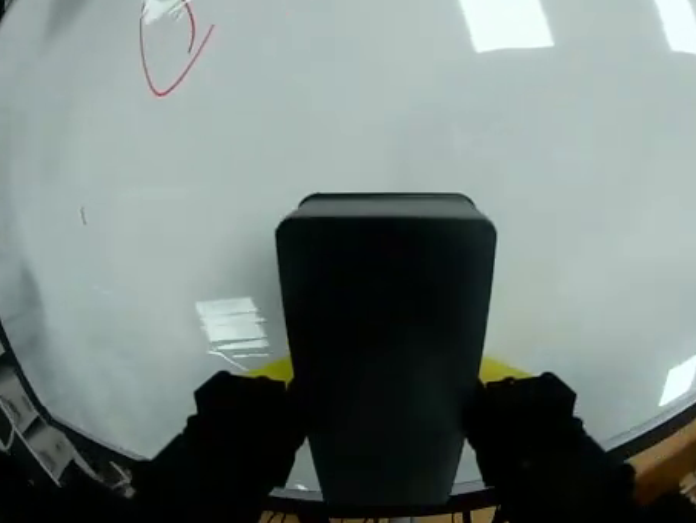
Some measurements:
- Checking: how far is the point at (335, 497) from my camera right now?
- Estimated at 3.8 in.
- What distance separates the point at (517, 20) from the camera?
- Estimated at 3.4 in.
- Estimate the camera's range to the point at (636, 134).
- The camera is 3.5 in from the point at (636, 134).
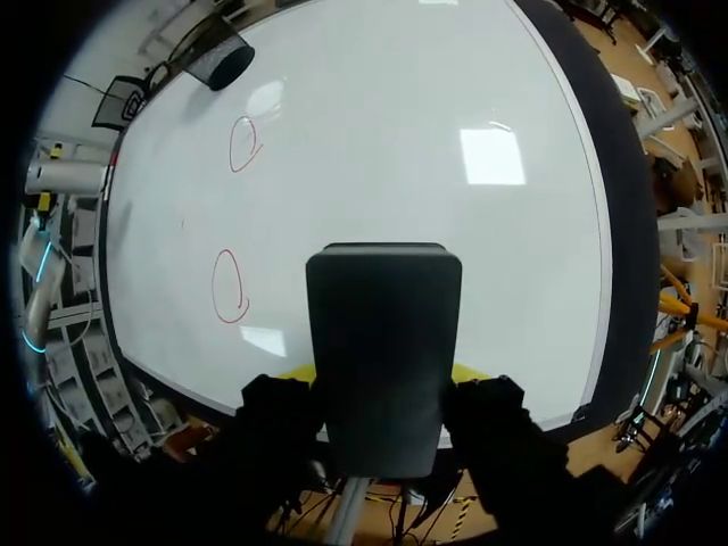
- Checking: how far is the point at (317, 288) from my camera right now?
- Estimated at 2.9 in.
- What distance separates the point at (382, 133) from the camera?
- Estimated at 6.7 in.
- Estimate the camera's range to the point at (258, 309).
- The camera is 7.9 in from the point at (258, 309).
